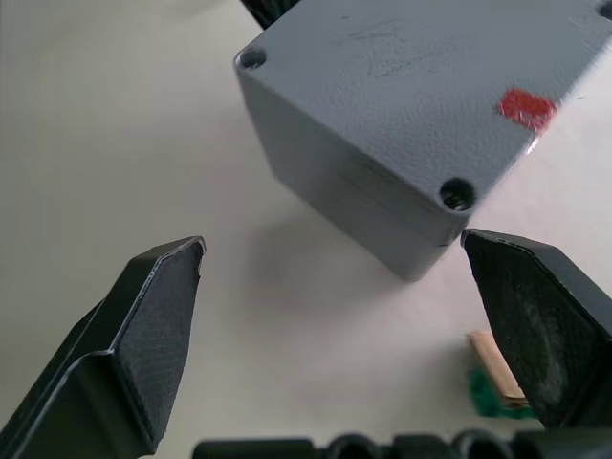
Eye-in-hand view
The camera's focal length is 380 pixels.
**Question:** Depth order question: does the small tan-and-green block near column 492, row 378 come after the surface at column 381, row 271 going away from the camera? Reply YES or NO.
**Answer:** NO

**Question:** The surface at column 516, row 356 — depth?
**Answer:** About 7.8 cm

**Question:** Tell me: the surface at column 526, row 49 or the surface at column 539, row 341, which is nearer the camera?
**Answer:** The surface at column 539, row 341

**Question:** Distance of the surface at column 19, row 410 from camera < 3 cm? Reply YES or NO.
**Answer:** NO

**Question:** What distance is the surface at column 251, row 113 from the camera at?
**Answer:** About 11.6 cm

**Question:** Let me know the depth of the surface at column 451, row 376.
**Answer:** About 12.2 cm

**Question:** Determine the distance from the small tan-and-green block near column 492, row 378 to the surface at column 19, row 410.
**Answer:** About 10.7 cm

